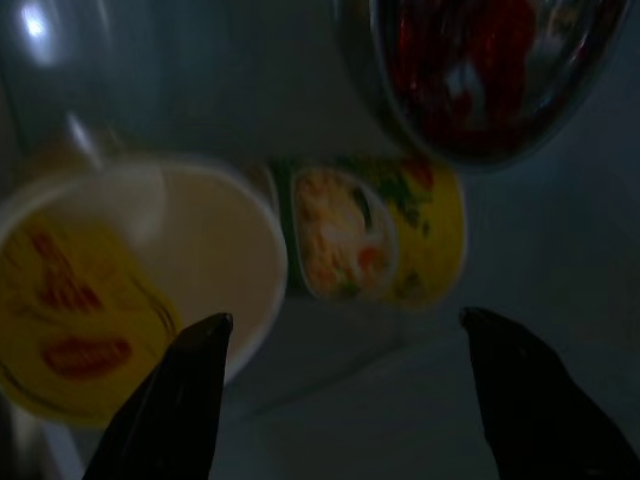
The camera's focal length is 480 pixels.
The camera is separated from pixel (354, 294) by 19.2 cm.
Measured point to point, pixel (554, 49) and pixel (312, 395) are 23.3 cm apart.
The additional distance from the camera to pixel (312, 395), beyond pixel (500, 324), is 20.3 cm.
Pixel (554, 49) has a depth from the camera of 22.9 cm.
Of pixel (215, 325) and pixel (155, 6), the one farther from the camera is pixel (155, 6).
